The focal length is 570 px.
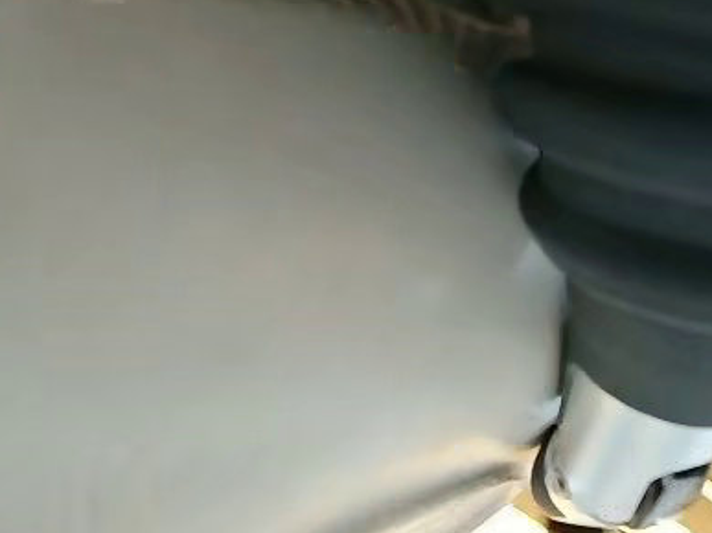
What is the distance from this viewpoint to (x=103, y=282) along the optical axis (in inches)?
4.26

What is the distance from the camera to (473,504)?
0.322 feet

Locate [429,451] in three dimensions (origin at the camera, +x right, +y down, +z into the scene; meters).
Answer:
(0.013, 0.033, 0.099)

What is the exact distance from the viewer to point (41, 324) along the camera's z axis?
0.10m

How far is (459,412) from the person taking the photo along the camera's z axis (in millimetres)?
103

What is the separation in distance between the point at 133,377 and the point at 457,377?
0.06 metres

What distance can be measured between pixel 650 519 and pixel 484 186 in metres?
0.08

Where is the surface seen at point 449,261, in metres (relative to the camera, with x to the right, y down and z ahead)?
(0.015, -0.001, 0.093)

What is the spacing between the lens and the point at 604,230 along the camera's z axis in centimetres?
7.4

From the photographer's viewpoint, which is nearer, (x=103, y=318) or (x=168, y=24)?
(x=168, y=24)

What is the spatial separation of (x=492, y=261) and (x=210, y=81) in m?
0.05

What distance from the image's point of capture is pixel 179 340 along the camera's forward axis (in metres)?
0.08

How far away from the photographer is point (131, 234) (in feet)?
0.36

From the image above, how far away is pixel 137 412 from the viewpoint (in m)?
0.11

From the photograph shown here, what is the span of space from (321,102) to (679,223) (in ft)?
0.17

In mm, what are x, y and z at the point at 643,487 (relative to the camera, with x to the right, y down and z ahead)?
(59, 45, 109)

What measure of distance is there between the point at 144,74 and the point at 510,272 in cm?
6.2

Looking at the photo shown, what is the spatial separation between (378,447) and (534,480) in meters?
0.04

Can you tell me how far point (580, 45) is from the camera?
0.06m
